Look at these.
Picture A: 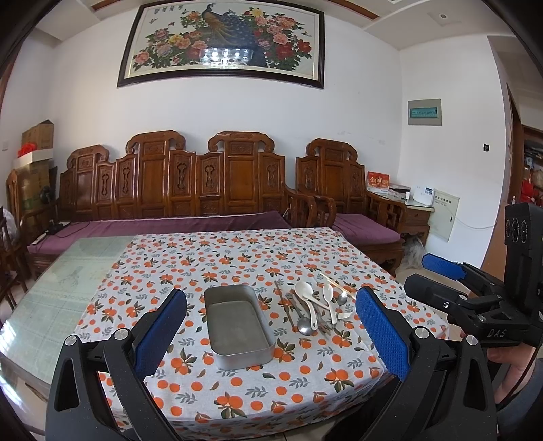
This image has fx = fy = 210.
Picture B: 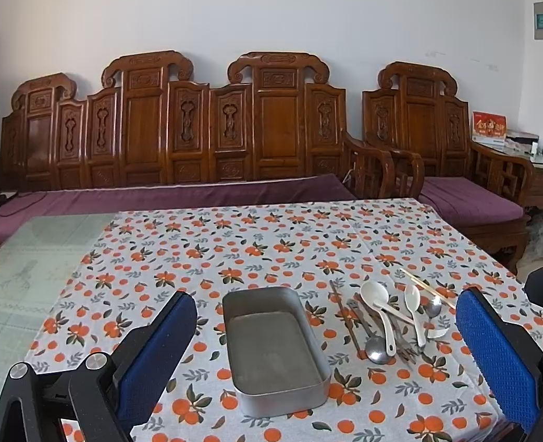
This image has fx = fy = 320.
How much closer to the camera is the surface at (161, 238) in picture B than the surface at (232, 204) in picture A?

0.78m

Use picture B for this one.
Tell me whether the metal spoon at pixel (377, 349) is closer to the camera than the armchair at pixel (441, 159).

Yes

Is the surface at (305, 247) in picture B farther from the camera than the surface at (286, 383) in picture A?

Yes

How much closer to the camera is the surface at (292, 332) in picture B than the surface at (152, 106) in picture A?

0.77m

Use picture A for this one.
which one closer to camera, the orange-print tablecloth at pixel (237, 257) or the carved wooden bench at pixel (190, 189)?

The orange-print tablecloth

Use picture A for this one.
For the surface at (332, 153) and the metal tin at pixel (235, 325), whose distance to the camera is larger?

The surface at (332, 153)

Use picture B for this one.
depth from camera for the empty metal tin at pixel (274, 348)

0.46m

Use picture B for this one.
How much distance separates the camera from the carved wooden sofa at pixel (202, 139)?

1.55m

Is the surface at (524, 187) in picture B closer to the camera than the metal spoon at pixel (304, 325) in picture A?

No

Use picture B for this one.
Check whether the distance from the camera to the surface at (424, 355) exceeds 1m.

No

